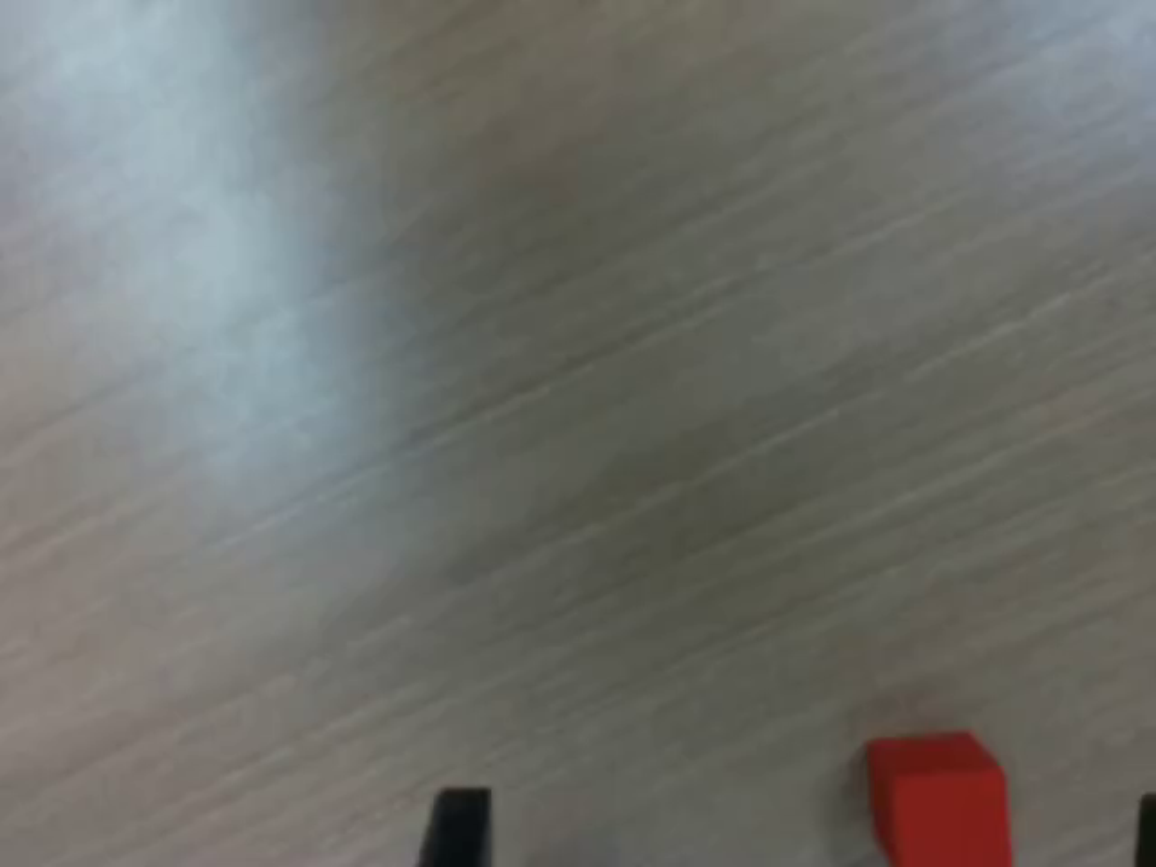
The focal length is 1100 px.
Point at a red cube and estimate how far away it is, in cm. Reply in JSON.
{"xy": [936, 784], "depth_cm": 25.1}
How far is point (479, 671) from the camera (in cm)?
28.0
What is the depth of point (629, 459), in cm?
27.5
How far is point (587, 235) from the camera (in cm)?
27.2
